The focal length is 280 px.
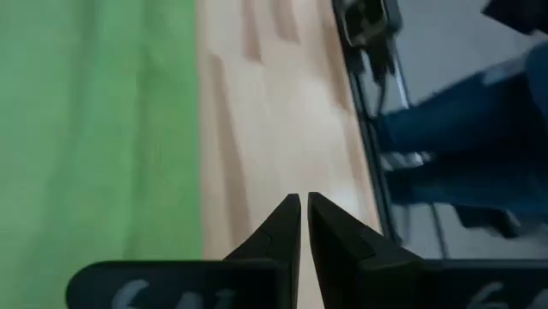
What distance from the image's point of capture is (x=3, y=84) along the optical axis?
13.9 centimetres

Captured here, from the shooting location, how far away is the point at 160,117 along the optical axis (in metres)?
0.174

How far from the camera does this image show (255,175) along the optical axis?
198 millimetres

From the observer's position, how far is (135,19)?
0.182 m

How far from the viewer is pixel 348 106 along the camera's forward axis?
0.270m

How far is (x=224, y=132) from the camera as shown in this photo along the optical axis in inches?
7.66

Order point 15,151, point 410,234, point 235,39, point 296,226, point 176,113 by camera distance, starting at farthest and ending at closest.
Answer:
point 410,234, point 235,39, point 176,113, point 15,151, point 296,226

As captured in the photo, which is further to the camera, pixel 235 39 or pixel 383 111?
pixel 383 111

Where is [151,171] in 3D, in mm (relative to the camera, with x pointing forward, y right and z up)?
(164, -72, -10)

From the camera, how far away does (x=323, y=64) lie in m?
0.266

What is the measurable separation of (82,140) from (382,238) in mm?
156

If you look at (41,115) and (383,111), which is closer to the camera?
(41,115)

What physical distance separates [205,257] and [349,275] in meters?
0.126

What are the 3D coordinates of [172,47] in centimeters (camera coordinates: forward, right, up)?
(19.0, -6.9, 7.3)

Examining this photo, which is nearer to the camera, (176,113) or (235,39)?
(176,113)

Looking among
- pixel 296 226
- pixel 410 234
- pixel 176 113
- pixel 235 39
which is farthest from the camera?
pixel 410 234

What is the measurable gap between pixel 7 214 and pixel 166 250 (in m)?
0.073

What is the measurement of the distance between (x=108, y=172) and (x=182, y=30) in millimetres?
111

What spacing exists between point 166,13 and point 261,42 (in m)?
0.075

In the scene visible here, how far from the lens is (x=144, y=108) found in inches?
6.72

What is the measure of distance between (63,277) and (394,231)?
0.248m

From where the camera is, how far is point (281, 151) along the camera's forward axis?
8.48 inches

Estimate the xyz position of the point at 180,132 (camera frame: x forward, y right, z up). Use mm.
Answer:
(178, -60, 14)
